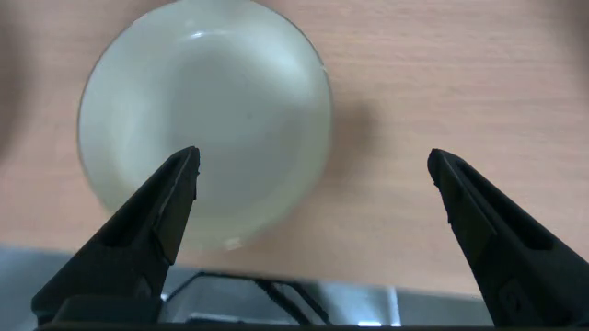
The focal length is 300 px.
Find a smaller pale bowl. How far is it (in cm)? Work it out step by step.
Location: (207, 119)
Edge pixels: (95, 68), (321, 169)
Size in pixels = sqrt((321 - 95)^2 + (169 - 68)^2) = 248 px
True size ≈ 15.1 cm
Depth = focal length * true size / size in pixels = 300 * 15.1 / 248 = 18.3 cm
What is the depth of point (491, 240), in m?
0.082
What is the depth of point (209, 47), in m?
0.200
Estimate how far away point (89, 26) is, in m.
0.219
